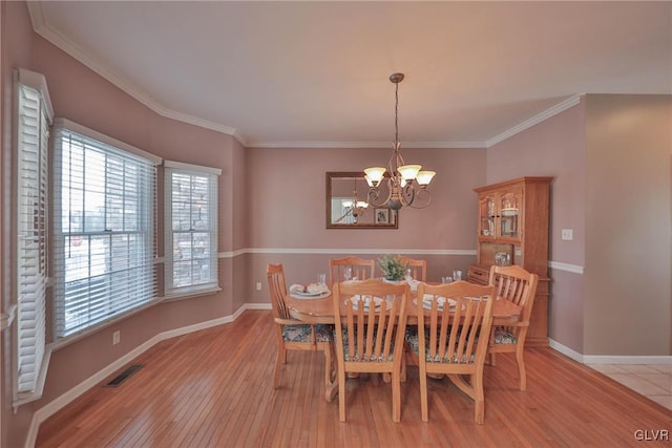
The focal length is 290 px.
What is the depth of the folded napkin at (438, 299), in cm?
236.7
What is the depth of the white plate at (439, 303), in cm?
227.1
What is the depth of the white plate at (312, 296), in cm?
260.9
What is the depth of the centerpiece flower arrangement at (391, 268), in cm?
277.9
